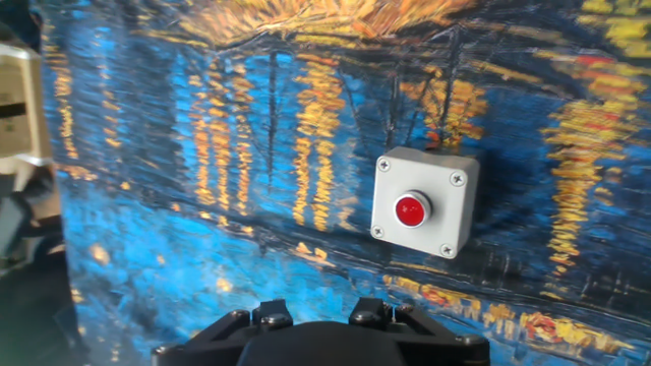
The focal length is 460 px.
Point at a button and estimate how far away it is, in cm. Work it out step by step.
Position in the image: (412, 202)
Opposite edges: (412, 191), (412, 227)
Size in pixels = 227 - 191 = 36 px
Physical size ≈ 2.9 cm
Distance from the camera = focal length * physical size / size in pixels = 460 * 2.9 / 36 = 37.1 cm
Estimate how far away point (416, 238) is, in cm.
38.2
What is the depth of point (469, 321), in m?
0.469
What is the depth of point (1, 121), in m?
1.731
